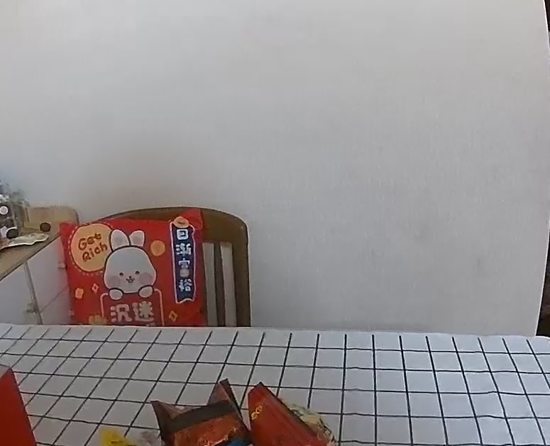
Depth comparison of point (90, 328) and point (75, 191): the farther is point (75, 191).
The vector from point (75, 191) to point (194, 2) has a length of 0.6 meters.
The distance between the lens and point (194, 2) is 1.2 meters.
